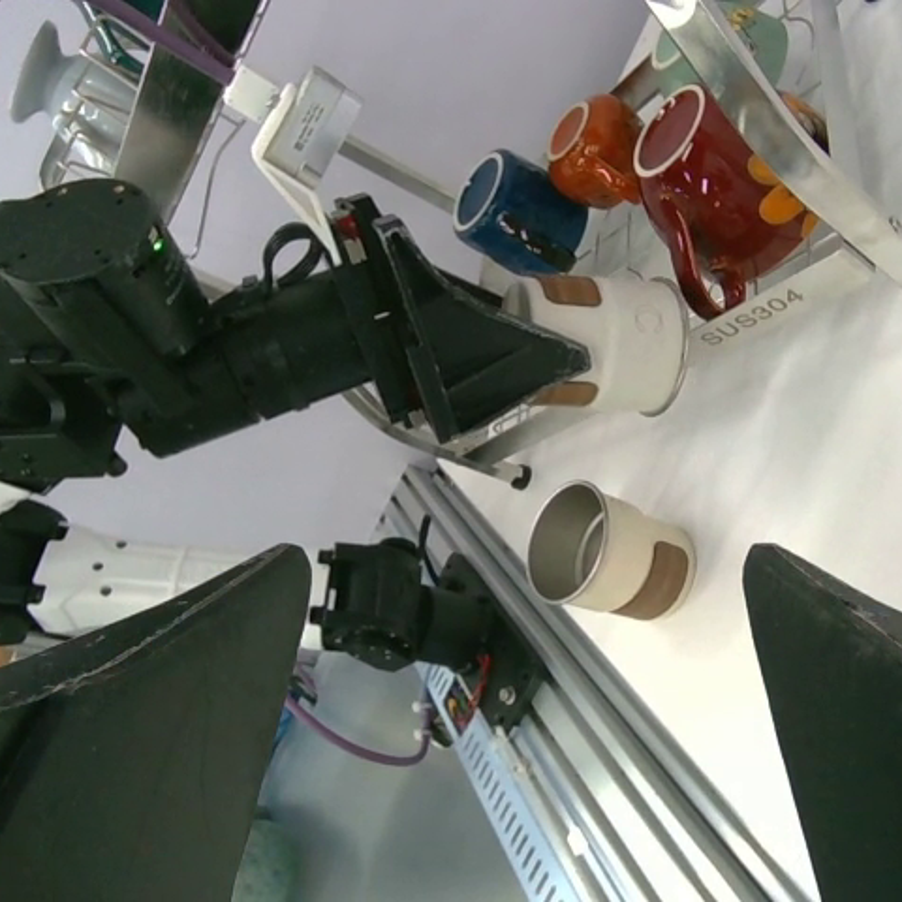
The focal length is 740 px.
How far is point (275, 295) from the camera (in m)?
0.328
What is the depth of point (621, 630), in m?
0.507
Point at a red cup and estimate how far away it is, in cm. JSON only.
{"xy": [728, 220], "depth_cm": 40.4}
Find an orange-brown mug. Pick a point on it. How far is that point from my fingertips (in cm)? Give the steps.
Where the fingertips would meet: at (524, 557), depth ≈ 14.9 cm
Orange-brown mug: at (590, 149), depth ≈ 54.5 cm
Ahead = object depth - fingertip depth = 54.5 - 14.9 = 39.6 cm
Right of the fingertips ≈ 4.0 cm
Down from the fingertips ≈ -24.9 cm
Total distance = √(ahead² + right² + down²) = √(39.6² + 4.0² + (-24.9)²) = 46.9 cm
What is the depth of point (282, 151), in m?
0.292
